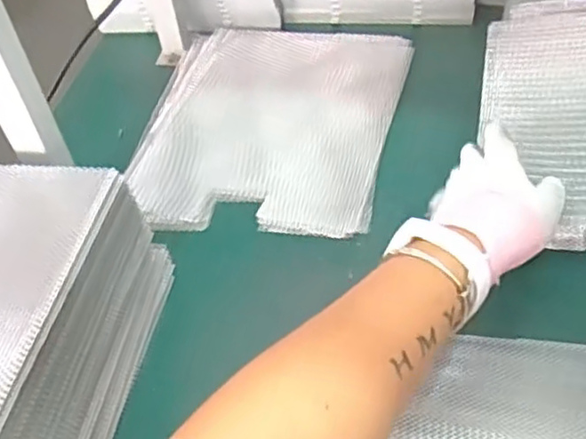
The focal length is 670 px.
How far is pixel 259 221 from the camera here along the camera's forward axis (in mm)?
663

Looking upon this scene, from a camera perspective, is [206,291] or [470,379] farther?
[206,291]

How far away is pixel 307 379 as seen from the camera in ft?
1.037

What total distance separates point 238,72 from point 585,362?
0.505 m

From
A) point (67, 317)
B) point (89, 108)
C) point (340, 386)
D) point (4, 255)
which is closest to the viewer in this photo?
point (340, 386)

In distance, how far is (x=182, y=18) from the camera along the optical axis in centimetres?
89.7

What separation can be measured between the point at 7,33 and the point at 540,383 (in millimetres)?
499

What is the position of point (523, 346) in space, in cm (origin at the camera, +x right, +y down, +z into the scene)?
(18.9, 10.4, 54.3)

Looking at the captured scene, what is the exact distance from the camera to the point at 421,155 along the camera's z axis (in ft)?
2.302

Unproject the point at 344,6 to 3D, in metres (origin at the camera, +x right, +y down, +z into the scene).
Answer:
(0.068, -0.279, 0.880)

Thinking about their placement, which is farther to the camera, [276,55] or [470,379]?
[276,55]

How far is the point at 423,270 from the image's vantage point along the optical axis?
0.385 metres

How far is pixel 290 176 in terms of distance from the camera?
2.304 feet

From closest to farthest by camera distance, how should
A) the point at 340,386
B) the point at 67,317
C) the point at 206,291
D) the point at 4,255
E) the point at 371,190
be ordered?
the point at 340,386
the point at 67,317
the point at 4,255
the point at 206,291
the point at 371,190

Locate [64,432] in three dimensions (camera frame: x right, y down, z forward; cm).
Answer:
(-16.0, 14.9, 47.9)

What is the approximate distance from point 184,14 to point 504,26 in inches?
16.54

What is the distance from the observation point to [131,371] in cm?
56.7

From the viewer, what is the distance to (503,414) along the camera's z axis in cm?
51.8

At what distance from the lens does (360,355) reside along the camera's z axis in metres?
0.335

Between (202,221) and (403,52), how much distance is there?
341 mm

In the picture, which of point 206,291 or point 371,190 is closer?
point 206,291

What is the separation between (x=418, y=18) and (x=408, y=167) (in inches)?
11.31

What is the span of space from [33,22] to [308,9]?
1.128 meters
